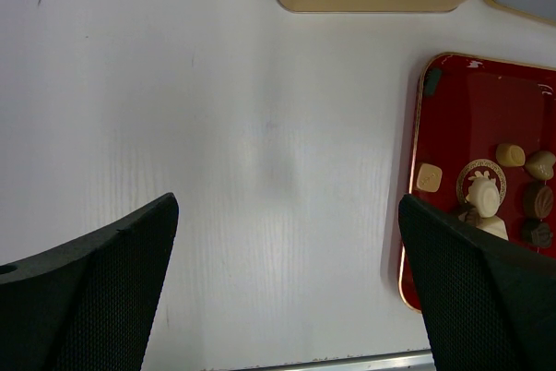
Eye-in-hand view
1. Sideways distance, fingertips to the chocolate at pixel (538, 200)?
right by 23.8 cm
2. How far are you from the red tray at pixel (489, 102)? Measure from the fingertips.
around 28.7 cm
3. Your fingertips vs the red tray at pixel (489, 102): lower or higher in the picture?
lower
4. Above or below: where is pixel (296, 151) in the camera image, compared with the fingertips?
above
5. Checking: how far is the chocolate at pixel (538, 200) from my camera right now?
around 34.6 cm
